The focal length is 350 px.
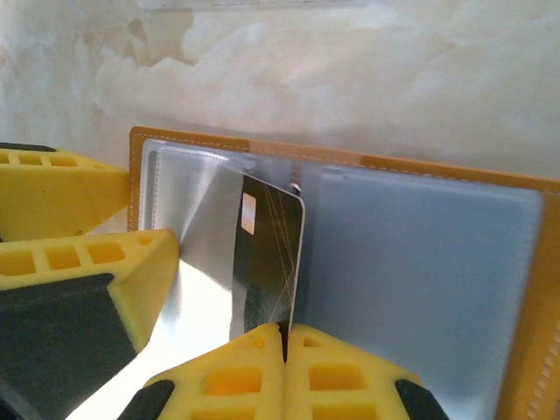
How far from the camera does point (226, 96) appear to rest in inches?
5.17

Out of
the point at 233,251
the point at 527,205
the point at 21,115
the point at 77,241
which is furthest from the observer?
the point at 21,115

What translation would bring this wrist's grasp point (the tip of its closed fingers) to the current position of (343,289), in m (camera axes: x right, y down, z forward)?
(0.019, -0.011, 0.016)

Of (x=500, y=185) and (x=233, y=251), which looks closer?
(x=500, y=185)

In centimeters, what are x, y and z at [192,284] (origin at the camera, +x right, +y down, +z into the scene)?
(-3.6, 2.9, 14.2)

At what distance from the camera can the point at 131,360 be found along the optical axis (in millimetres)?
113

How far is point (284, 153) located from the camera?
0.117m

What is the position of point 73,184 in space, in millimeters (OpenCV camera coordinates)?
(-87, -12, 144)

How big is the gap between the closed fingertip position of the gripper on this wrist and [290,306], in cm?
1.1

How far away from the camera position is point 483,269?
0.088 metres

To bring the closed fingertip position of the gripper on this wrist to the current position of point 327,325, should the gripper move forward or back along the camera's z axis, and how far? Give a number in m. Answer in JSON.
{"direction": "forward", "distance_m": 0.020}

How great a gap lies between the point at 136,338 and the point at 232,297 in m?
0.035

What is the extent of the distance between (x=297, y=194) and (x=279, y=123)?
0.089 ft

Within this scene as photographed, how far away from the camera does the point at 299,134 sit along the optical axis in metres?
0.117

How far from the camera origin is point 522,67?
84mm

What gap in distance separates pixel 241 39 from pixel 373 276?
0.095m

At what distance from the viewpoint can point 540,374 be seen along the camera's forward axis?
3.32 inches

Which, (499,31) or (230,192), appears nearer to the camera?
(499,31)

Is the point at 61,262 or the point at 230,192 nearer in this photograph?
the point at 61,262

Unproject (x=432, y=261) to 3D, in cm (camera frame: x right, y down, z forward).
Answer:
(4.2, 1.3, 9.5)

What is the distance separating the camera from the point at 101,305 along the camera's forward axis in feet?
0.310

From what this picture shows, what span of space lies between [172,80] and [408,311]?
0.127 metres

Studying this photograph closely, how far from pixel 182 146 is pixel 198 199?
0.074ft

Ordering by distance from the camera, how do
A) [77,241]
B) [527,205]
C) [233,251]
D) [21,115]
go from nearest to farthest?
[527,205]
[77,241]
[233,251]
[21,115]

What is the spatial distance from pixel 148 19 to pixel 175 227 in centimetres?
9.1

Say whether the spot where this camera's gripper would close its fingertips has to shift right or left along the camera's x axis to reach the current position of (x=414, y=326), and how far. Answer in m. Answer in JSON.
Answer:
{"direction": "right", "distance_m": 0.038}

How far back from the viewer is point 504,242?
0.281 ft
